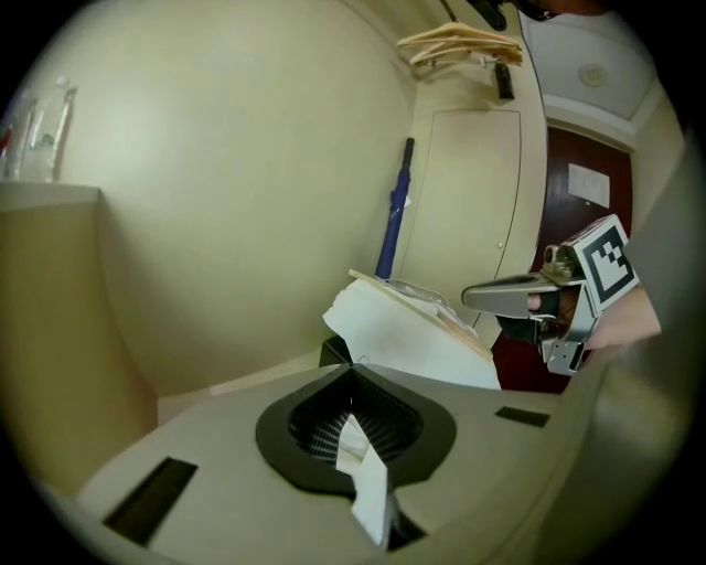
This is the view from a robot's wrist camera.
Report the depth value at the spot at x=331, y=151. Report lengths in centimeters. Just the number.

39.0

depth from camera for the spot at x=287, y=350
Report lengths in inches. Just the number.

21.0

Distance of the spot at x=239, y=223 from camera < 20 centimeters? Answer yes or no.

no

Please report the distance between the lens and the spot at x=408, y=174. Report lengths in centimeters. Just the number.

59.1

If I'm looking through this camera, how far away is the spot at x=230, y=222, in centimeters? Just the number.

29.5

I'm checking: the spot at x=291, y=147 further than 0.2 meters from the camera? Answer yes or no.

yes

